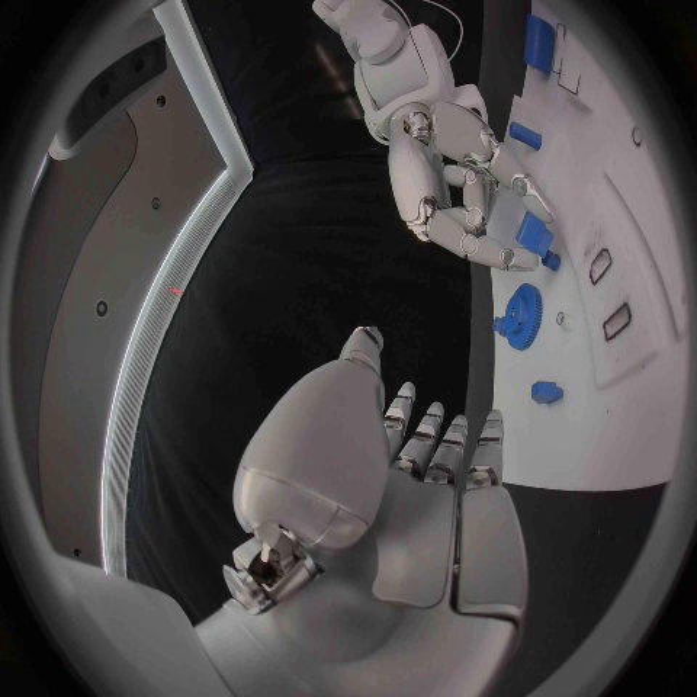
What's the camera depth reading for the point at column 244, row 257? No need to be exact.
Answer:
0.99 meters
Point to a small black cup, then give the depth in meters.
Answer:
small black cup not found
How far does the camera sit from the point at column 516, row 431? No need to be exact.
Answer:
0.15 meters
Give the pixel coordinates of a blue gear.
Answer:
column 517, row 312
